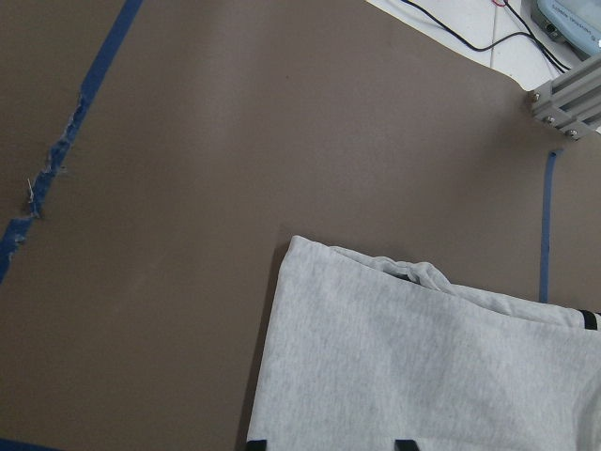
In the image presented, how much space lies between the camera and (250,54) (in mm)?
336

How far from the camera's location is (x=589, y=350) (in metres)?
0.388

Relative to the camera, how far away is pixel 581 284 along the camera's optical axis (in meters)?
0.412

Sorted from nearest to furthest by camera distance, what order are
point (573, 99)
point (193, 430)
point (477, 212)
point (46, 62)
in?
point (193, 430)
point (46, 62)
point (477, 212)
point (573, 99)

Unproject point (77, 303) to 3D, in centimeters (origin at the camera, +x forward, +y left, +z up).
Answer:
(24.9, 12.7, -4.3)

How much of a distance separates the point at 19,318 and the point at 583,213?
48.7 centimetres

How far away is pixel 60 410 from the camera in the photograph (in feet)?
0.763

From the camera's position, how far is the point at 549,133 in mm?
450

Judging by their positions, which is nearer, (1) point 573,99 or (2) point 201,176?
(2) point 201,176

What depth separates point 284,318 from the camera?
0.936 feet

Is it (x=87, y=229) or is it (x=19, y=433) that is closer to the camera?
(x=19, y=433)

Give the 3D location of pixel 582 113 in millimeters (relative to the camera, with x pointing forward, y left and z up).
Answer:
(422, -274, 111)

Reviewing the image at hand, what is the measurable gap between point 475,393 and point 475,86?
0.927 ft

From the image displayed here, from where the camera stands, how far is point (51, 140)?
0.873ft

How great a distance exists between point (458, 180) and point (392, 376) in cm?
18.2

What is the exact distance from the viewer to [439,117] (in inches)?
15.63

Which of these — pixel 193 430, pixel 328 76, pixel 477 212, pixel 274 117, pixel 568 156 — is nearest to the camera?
pixel 193 430

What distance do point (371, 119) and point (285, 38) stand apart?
96 millimetres

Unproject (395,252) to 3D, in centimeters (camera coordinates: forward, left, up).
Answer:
(34.2, -7.4, -1.9)

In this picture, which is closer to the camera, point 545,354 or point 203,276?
point 203,276

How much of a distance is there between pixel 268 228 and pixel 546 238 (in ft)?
0.896

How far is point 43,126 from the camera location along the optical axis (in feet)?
0.874

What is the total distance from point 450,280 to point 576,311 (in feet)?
0.459
